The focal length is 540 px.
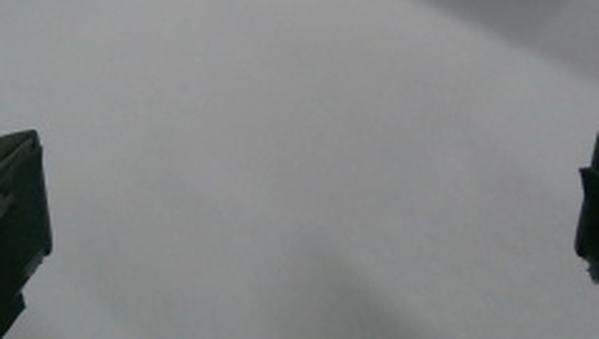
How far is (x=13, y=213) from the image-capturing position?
2.92 inches

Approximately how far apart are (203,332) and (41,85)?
0.11 meters

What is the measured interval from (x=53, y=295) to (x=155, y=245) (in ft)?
0.10

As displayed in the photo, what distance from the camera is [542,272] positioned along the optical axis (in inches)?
6.21

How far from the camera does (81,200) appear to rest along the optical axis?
0.17m

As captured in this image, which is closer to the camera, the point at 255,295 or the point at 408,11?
the point at 255,295

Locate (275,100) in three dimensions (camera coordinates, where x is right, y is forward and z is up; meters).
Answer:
(-0.008, 0.186, 0.024)

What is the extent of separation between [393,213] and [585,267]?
54 millimetres

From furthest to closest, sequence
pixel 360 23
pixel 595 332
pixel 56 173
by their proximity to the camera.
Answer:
1. pixel 360 23
2. pixel 56 173
3. pixel 595 332

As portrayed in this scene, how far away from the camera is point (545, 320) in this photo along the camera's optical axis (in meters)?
0.15

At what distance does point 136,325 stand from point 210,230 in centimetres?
3.3

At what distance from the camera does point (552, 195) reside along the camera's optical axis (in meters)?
0.17

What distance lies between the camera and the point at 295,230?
0.533 feet

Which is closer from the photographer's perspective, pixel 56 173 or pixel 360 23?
pixel 56 173

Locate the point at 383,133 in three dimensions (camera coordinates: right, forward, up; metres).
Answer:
(0.027, 0.180, 0.012)

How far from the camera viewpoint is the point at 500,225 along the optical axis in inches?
6.47

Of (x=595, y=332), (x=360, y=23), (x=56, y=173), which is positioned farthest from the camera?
(x=360, y=23)

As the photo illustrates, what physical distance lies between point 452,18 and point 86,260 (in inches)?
6.05

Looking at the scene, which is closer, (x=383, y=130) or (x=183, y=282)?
(x=183, y=282)

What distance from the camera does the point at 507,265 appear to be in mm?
159

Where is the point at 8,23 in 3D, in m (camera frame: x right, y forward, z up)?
(-0.115, 0.202, 0.057)

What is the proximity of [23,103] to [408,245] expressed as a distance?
0.14 metres

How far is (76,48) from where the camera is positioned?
19.6 cm
